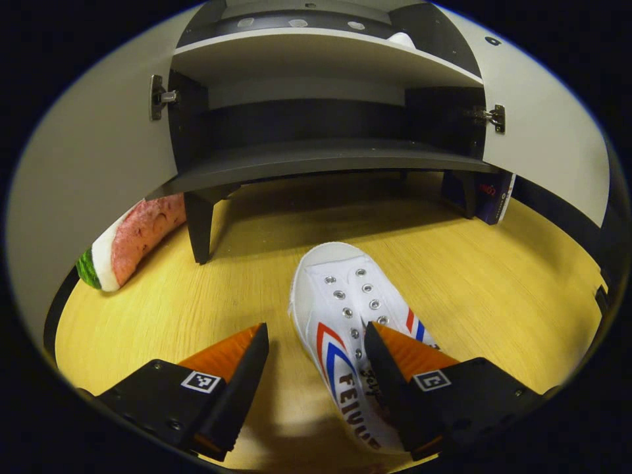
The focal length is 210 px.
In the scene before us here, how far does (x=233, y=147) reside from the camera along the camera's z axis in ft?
1.292

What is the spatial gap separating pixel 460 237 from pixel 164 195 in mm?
411

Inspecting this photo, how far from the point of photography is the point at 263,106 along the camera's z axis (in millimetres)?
351

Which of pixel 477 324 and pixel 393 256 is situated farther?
pixel 393 256

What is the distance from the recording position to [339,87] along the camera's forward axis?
0.352 metres

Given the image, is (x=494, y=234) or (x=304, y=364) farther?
(x=494, y=234)

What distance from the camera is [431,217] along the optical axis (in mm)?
342

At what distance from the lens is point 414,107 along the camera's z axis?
37.8 cm

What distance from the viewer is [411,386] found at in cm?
6.2

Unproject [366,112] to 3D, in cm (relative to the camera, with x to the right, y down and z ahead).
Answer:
(11.9, -33.5, 40.6)

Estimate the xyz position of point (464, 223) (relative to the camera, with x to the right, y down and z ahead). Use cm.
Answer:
(27.7, -2.9, 32.2)

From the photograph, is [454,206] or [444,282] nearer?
[444,282]

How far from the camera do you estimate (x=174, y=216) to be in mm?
297

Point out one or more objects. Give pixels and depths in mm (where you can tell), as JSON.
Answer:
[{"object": "watermelon-slice toy", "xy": [125, 243]}, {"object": "shoe", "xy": [349, 329]}, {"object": "cabinet", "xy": [316, 155], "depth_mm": 215}]

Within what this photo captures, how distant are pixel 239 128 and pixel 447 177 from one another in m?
0.467

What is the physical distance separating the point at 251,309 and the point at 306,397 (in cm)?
11.3

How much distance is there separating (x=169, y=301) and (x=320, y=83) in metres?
0.519

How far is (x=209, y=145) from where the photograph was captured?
35.2 cm
